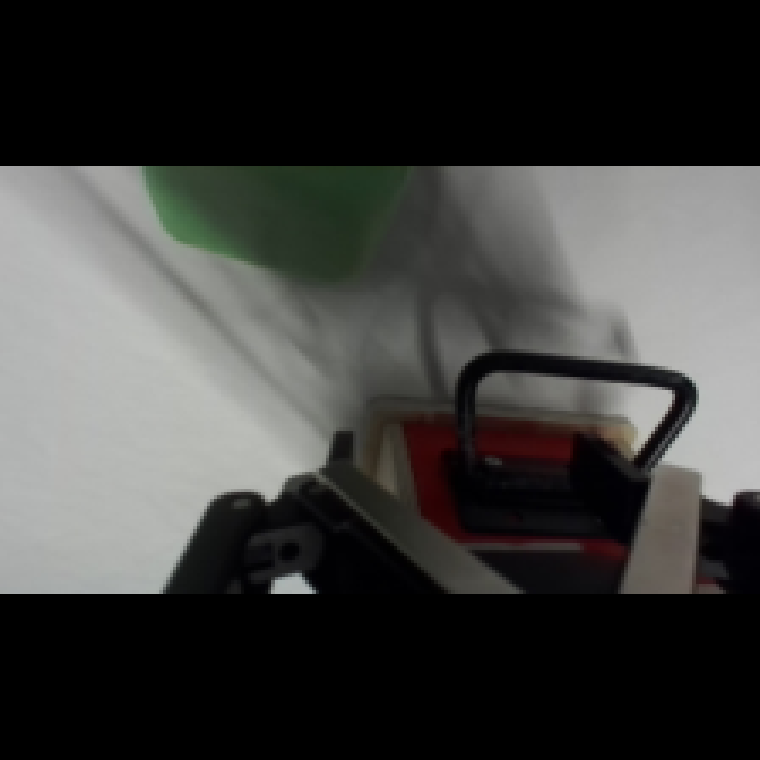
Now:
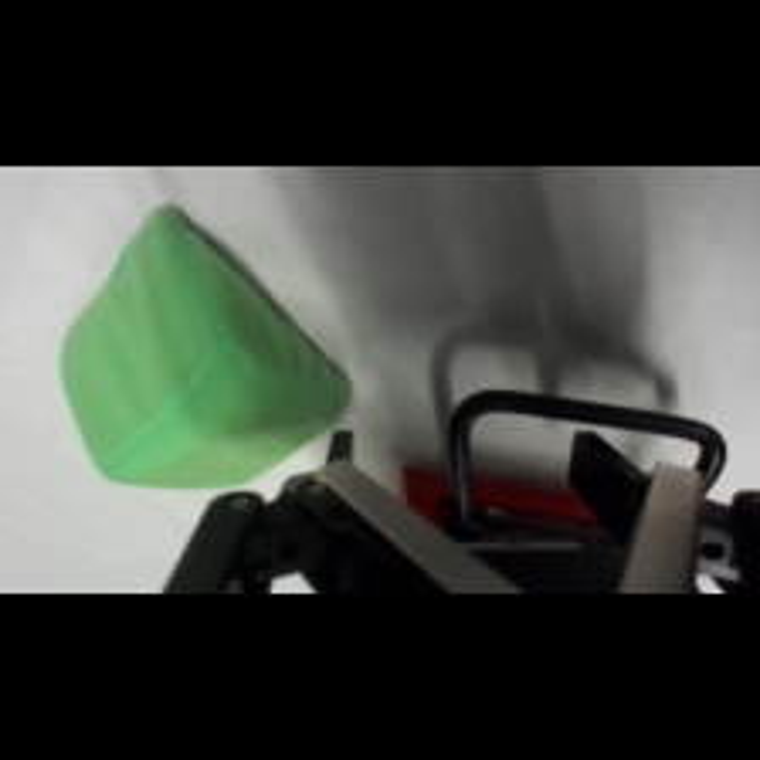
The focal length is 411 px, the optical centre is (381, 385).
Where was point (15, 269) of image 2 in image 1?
out of view
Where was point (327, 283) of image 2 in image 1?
out of view
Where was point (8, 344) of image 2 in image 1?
out of view
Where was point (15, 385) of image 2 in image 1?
out of view
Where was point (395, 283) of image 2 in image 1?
out of view
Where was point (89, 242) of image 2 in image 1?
out of view
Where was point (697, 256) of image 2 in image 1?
out of view
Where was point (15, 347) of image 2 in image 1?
out of view
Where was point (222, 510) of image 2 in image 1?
on the gripper
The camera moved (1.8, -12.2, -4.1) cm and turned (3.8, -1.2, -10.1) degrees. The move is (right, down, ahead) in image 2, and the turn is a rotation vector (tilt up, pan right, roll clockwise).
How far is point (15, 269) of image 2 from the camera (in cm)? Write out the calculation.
Same point in image 1: out of view, so can't triangulate
Estimated depth ≈ 15.5 cm
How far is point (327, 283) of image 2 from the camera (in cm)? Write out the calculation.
Same point in image 1: out of view, so can't triangulate
Estimated depth ≈ 15.5 cm
